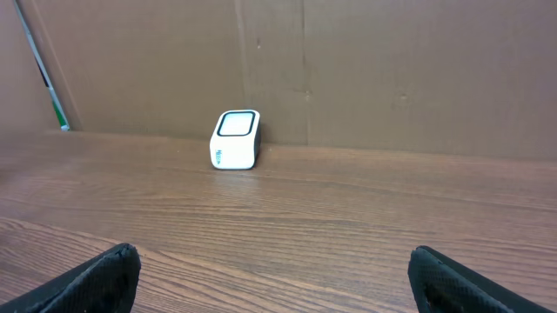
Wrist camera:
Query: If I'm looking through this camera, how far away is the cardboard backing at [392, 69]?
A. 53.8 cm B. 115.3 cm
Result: A
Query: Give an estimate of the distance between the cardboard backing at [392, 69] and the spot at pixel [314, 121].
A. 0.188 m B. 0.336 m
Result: A
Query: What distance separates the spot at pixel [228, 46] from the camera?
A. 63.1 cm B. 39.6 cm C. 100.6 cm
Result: A
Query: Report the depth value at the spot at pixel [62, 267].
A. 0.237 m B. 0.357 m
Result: B
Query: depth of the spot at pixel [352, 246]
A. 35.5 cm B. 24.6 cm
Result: A
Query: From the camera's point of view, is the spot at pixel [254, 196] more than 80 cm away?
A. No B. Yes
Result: A
